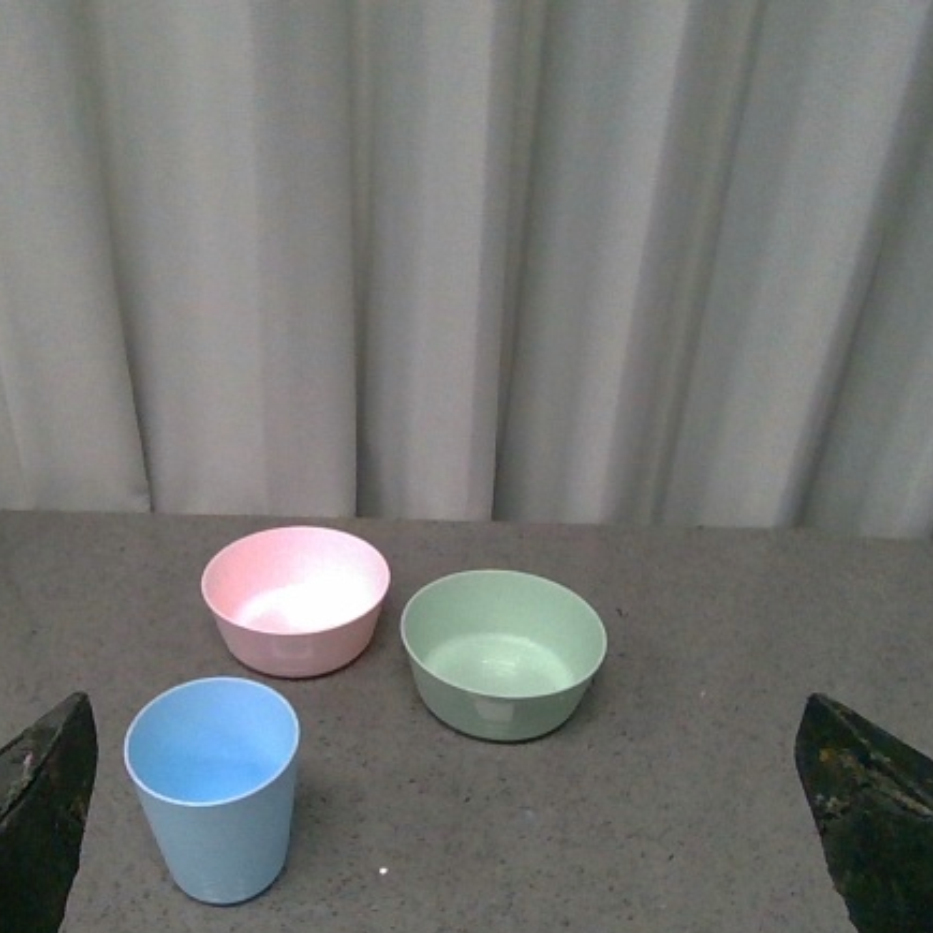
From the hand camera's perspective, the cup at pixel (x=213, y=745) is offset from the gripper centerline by 232 millimetres down.
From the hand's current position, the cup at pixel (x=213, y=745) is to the left.
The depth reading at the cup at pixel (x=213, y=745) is 416 millimetres.
